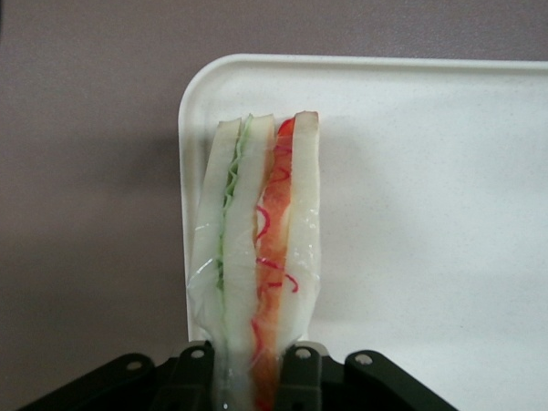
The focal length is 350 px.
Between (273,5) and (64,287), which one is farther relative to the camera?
(64,287)

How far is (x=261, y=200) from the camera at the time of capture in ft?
0.460

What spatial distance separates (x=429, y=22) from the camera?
16.5cm

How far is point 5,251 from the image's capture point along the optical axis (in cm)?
23.1

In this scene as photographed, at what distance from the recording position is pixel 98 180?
210 mm

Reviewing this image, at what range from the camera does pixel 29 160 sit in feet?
0.696

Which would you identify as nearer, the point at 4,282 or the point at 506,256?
the point at 506,256

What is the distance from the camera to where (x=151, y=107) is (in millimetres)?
194

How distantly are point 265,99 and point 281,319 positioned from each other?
112 mm

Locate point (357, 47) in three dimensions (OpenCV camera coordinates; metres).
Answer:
(0.041, -0.077, 0.172)

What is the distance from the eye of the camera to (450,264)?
0.631 feet

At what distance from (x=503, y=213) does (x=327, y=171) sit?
9.5 cm

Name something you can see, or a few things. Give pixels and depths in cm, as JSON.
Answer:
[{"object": "sandwich", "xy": [254, 262], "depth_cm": 12.9}, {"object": "tray", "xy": [442, 216], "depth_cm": 18.6}]

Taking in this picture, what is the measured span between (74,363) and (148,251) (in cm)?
11.0

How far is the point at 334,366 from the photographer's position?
11.6 centimetres

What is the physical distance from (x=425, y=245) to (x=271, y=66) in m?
0.125

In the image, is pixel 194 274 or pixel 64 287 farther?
pixel 64 287

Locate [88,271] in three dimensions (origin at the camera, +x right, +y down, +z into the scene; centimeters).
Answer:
(-11.9, 4.2, 22.7)
